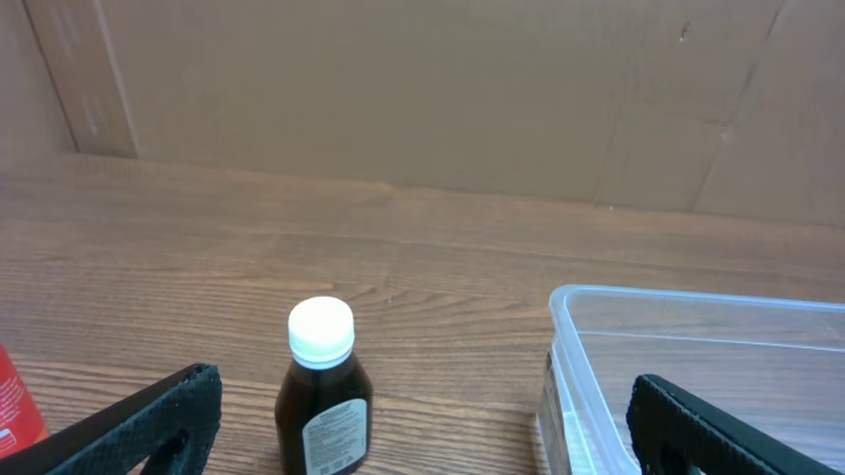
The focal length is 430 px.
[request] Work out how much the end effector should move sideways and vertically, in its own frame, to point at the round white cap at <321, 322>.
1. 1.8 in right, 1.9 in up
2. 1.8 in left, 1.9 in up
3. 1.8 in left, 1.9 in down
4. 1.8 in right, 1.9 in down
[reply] 3. 1.8 in left, 1.9 in down
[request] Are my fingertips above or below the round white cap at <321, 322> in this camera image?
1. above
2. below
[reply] 2. below
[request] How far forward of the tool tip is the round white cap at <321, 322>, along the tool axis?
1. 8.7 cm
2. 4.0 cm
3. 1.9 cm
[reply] 1. 8.7 cm
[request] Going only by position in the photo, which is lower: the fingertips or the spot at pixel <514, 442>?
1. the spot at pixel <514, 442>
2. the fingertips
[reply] 1. the spot at pixel <514, 442>
